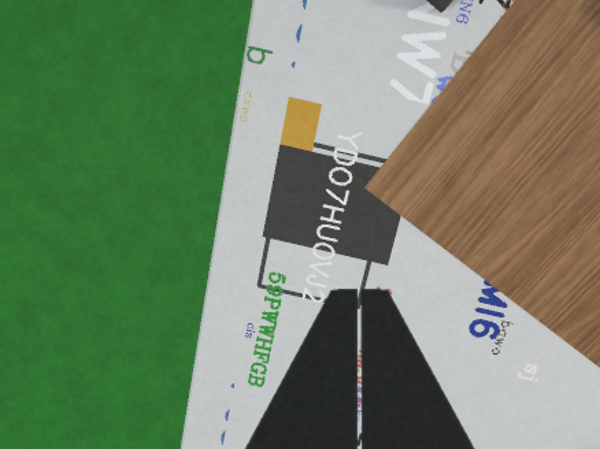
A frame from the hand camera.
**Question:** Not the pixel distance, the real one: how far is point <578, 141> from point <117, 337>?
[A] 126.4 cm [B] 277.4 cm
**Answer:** [A] 126.4 cm

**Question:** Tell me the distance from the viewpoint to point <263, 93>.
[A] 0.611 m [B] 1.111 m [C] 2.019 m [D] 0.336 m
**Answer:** [D] 0.336 m

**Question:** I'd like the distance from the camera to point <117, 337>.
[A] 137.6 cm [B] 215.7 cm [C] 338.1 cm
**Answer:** [A] 137.6 cm

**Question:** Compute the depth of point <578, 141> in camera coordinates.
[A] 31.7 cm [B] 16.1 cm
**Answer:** [A] 31.7 cm

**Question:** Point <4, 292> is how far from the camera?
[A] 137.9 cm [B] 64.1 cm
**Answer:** [A] 137.9 cm

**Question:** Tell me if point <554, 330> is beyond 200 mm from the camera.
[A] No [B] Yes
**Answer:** [B] Yes

